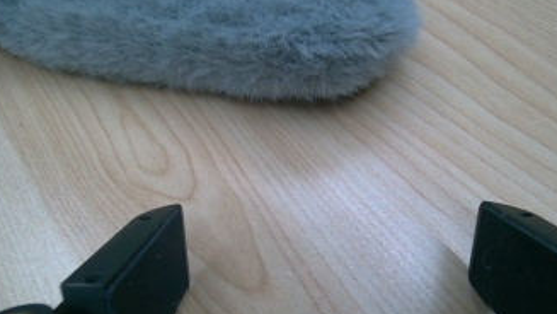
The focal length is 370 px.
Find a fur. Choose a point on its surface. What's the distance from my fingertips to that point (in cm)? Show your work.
Where the fingertips would meet: pixel (325, 219), depth ≈ 11.2 cm
Fur: pixel (263, 46), depth ≈ 10.9 cm
Forward = object depth - fingertip depth = 10.9 - 11.2 = -0.3 cm
Right of the fingertips ≈ -1.8 cm
Down from the fingertips ≈ -5.1 cm
Total distance = sqrt(forward^2 + right^2 + down^2) = sqrt((-0.3)^2 + (-1.8)^2 + (-5.1)^2) = 5.4 cm
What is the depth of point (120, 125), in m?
0.128
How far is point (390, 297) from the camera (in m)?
0.100
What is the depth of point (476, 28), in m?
0.153
